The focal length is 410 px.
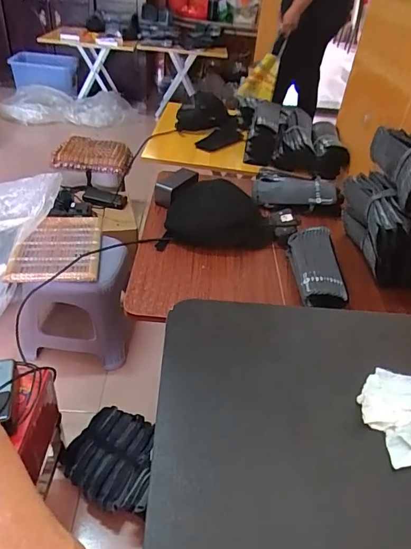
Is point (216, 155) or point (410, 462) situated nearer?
point (410, 462)

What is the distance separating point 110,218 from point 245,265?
2.977 ft

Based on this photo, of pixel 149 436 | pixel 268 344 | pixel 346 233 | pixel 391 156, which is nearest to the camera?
pixel 268 344

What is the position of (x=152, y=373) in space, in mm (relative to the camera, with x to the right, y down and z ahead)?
(-164, 309, 1295)

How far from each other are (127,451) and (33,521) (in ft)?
2.717

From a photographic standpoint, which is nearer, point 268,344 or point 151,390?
point 268,344

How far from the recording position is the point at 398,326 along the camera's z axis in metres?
0.416

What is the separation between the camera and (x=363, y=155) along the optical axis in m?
1.352

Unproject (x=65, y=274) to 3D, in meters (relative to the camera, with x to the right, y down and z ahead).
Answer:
(-0.390, 0.001, 1.157)

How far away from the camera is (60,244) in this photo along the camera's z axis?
4.193ft

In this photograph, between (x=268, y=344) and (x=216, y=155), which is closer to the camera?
(x=268, y=344)

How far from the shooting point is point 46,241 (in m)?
1.283

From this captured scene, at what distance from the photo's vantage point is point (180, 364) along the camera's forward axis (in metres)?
0.400

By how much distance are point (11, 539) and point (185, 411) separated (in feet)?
0.660

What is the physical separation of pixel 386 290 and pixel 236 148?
826 millimetres

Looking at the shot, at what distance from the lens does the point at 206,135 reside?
1.503 metres

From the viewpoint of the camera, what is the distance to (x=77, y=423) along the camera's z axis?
114.7 centimetres

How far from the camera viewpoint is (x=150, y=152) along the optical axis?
1675 mm

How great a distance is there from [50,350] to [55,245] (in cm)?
32.6

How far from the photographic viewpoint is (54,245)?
1.274 metres

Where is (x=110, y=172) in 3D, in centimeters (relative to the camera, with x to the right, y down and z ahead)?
(-42.5, -45.3, 184.8)

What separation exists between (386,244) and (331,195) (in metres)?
0.300

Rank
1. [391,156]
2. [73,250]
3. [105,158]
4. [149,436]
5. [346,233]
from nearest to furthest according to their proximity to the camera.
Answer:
[391,156] → [346,233] → [149,436] → [73,250] → [105,158]
